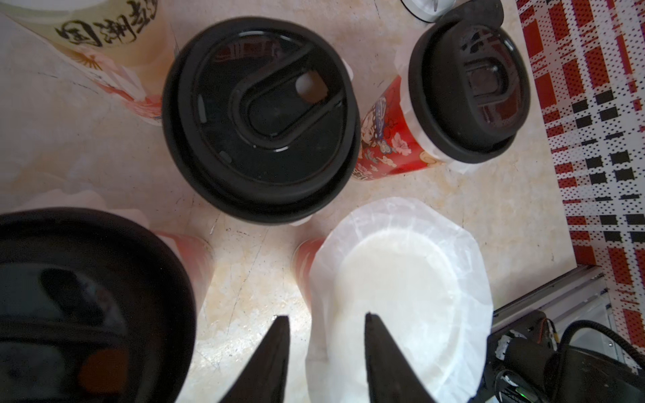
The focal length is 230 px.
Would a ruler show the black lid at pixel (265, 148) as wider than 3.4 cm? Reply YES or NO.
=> YES
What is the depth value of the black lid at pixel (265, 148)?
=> roughly 9.1 cm
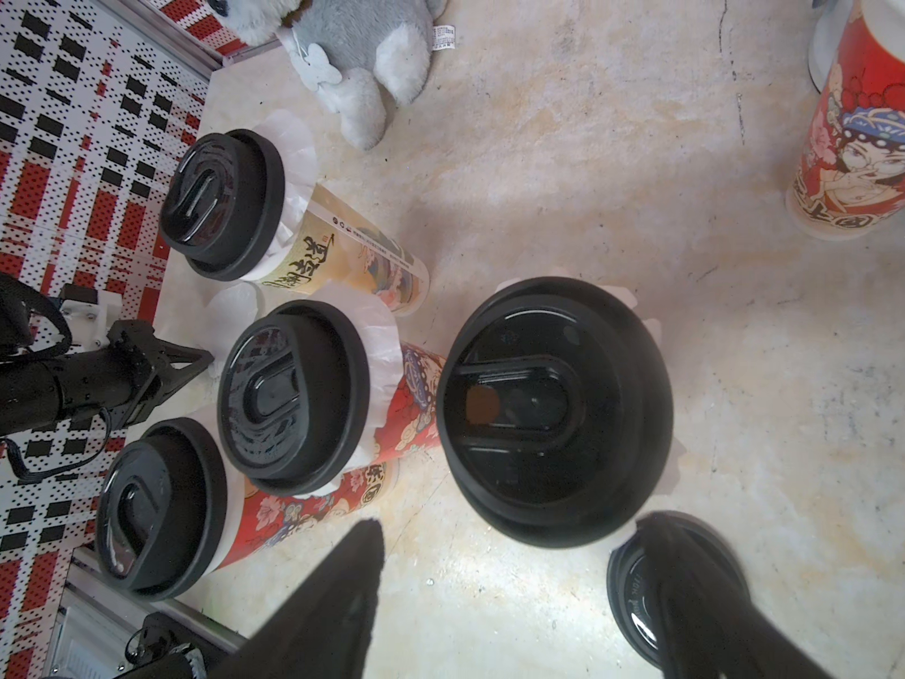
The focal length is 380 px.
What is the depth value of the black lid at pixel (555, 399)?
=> roughly 12.9 cm
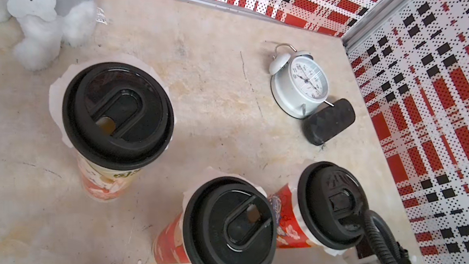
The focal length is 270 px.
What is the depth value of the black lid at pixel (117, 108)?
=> roughly 21.4 cm
